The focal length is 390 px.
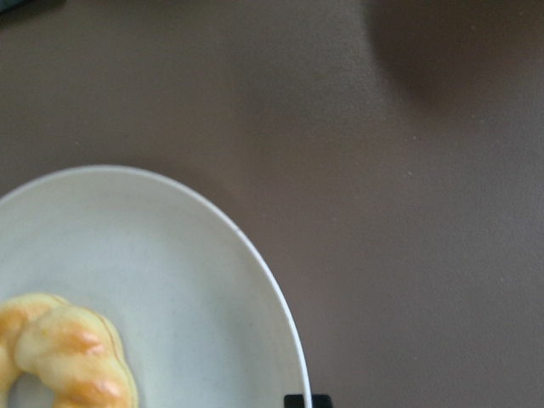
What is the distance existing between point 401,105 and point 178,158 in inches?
4.31

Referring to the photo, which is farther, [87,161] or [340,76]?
[87,161]

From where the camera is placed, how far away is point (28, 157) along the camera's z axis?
22.5 centimetres

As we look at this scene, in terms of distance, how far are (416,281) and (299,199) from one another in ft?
0.198

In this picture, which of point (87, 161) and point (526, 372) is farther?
point (87, 161)

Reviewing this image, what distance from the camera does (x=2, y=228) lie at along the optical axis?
194 millimetres

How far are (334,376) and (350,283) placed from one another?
0.126ft

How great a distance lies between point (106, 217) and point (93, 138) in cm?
5.5

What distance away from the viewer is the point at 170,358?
0.563 feet

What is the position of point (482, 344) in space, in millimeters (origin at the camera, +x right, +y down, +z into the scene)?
(80, 54, 149)

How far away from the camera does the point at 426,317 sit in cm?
15.6

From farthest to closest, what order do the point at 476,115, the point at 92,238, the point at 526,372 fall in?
the point at 92,238 → the point at 476,115 → the point at 526,372

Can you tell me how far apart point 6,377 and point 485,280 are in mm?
205

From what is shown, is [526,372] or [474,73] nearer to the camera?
[526,372]

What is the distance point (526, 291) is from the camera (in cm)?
14.9

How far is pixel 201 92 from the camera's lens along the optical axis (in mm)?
203

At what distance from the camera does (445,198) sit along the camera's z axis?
0.162 m

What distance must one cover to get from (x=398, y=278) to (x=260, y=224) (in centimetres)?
6.4

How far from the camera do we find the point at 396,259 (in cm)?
16.3

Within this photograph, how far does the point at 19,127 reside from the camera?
231 mm

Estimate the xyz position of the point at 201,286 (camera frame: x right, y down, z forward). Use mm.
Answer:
(-31, 37, 173)

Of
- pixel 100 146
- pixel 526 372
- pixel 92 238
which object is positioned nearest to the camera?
pixel 526 372

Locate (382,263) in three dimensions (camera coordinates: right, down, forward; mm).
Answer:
(45, 25, 164)
